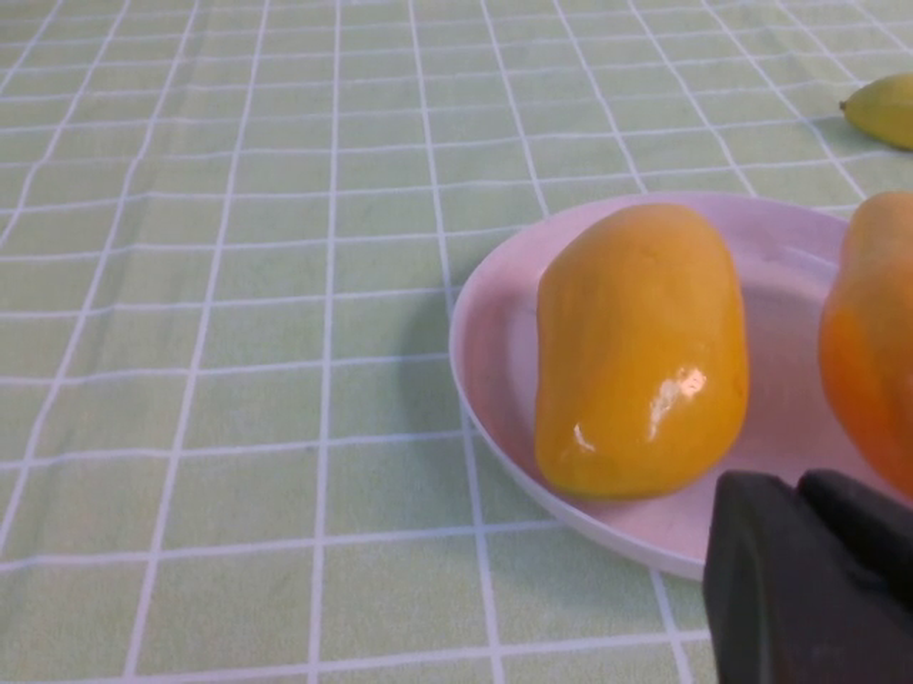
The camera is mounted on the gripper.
If depth keying removed only the more distant of the yellow fruit @ (879, 107) and the yellow-orange mango-shaped fruit @ (642, 395), would the yellow-orange mango-shaped fruit @ (642, 395) disappear from the picture?
Answer: No
If the arm on the image's left takes whichever of the two is further left, which does it take, the yellow-orange mango-shaped fruit @ (642, 395) or the yellow fruit @ (879, 107)?
Answer: The yellow-orange mango-shaped fruit
To focus on the yellow-orange mango-shaped fruit @ (642, 395) instead of the yellow fruit @ (879, 107), should a photographer set the lens nearer or farther?
Answer: Nearer
When the yellow fruit @ (879, 107) is pulled away from the yellow-orange mango-shaped fruit @ (642, 395), which side of the yellow fruit @ (879, 107) goes last, left or right?
Answer: Left
